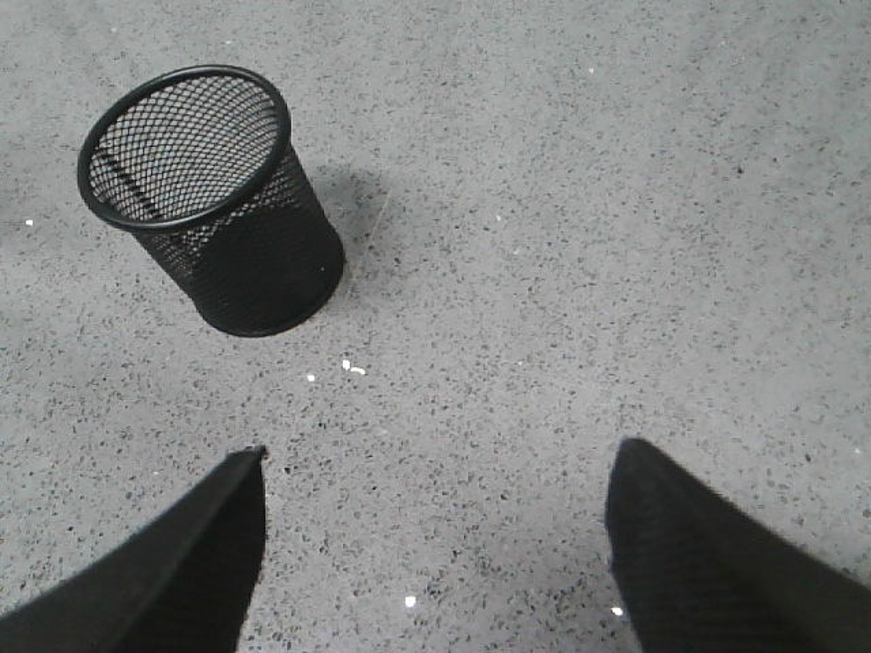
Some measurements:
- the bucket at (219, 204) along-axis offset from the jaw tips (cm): 15
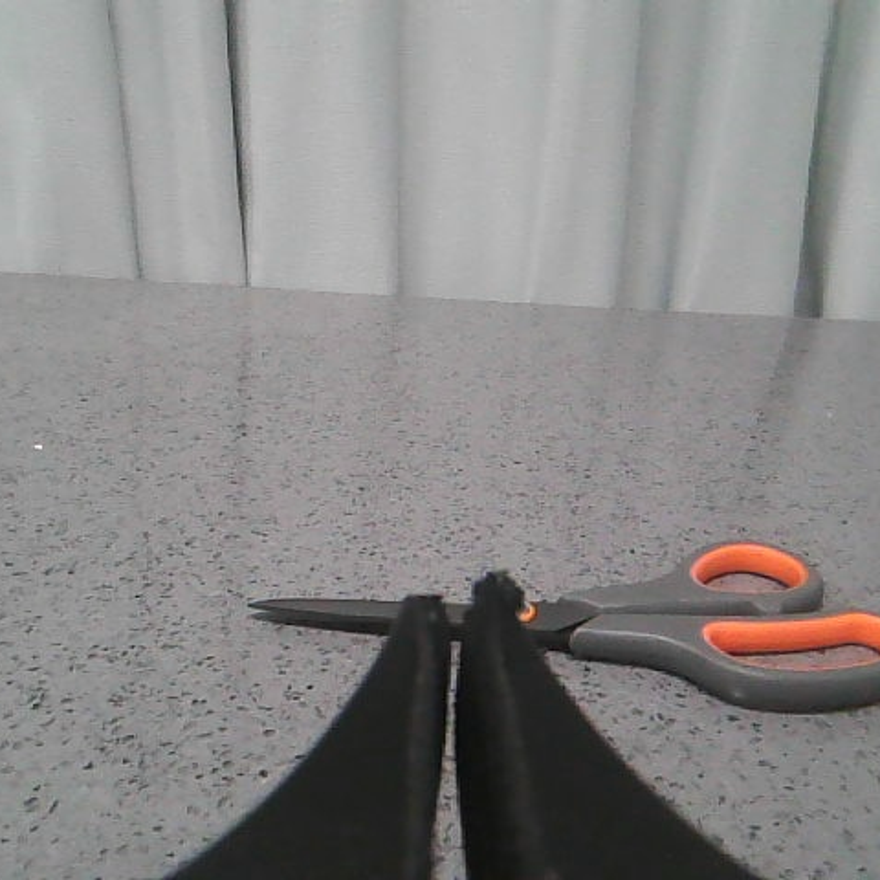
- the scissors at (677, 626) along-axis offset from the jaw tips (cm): 14
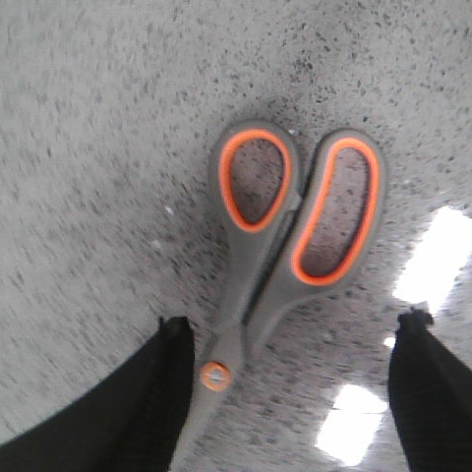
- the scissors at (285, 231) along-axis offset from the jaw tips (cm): 10
